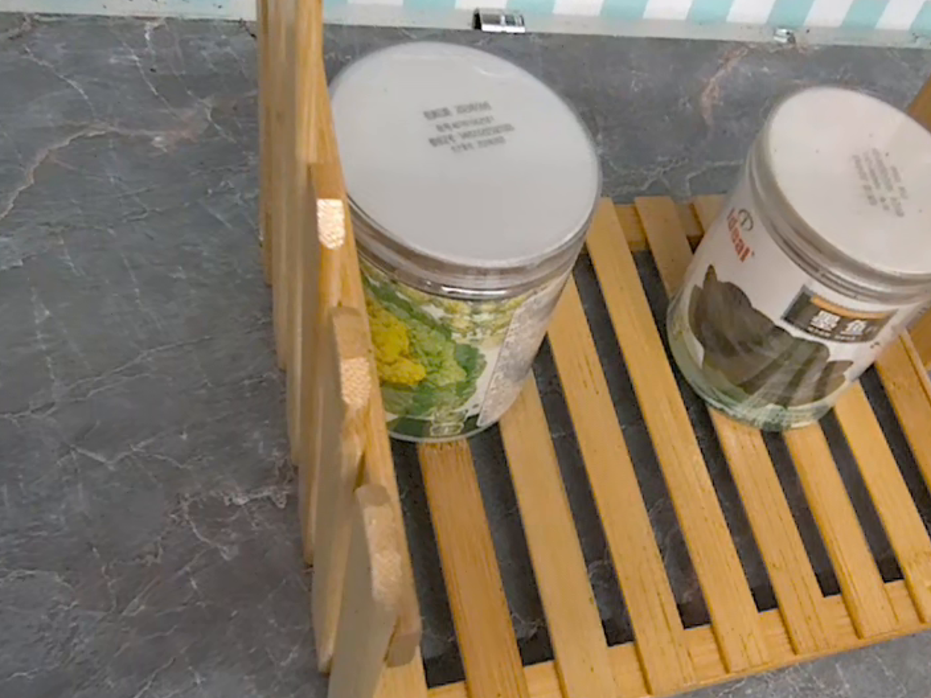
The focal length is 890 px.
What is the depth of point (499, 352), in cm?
28.5
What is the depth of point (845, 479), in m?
0.394
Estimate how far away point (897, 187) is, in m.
0.315
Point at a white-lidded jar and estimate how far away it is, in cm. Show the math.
Position in the image: (845, 232)
Opposite edges: (722, 212), (914, 316)
Size in pixels = sqrt((914 - 722)**2 + (316 - 212)**2) = 218 px
Real size ~ 7.5 cm
Distance = focal length * real size / size in pixels = 890 * 7.5 / 218 = 30.6 cm
